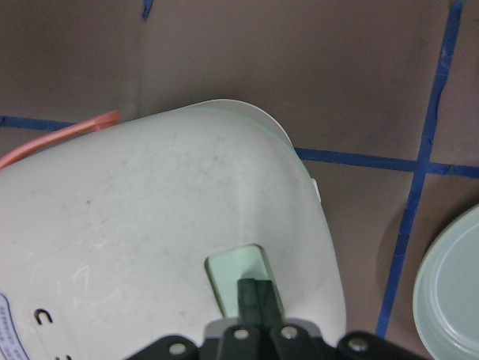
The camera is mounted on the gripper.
[request] What left/right and up/down correction puts the mint green button seen at (230, 275) dead ahead of the jaws?
[reply] left by 1.1 cm and up by 1.5 cm
